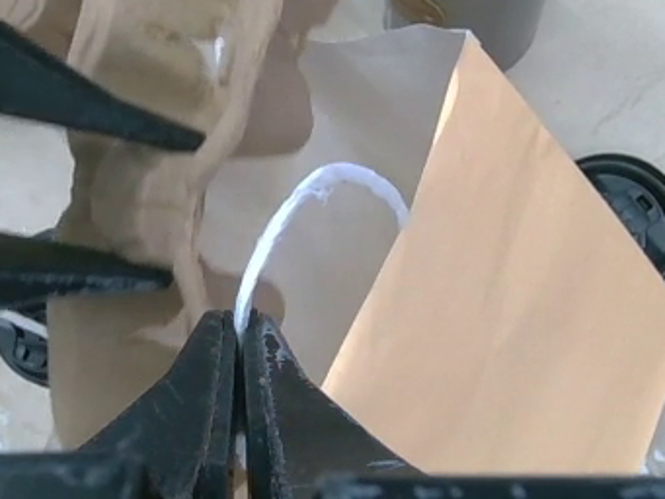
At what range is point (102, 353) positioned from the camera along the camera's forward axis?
0.260 metres

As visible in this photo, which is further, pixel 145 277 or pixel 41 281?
pixel 145 277

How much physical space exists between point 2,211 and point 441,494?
0.568 meters

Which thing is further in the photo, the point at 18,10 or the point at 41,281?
the point at 18,10

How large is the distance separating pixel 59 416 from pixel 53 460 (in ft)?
0.821

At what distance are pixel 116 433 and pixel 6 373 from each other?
48.1 cm

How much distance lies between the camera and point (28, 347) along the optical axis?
40.4 cm

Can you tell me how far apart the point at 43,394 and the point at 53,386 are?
0.901 feet

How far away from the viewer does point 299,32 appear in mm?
221

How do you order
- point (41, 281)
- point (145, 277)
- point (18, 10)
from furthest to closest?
point (18, 10) → point (145, 277) → point (41, 281)

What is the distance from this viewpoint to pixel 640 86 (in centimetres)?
53.3

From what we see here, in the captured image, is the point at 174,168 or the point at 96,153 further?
the point at 96,153

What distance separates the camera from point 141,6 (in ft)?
0.794

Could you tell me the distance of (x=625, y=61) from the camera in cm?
53.8

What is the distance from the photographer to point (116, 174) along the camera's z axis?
0.220m

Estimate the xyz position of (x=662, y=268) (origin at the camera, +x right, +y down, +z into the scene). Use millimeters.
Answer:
(200, 11, 490)

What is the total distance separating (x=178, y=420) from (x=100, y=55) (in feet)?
0.559

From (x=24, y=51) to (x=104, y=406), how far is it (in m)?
0.136

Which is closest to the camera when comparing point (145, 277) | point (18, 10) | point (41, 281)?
point (41, 281)

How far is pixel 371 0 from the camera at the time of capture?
22.06 inches

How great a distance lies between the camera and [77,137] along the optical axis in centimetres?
23.9

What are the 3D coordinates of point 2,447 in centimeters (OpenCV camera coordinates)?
(-22.5, 13.6, 50.5)

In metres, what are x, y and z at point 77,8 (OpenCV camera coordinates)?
(-0.182, -0.172, 0.528)
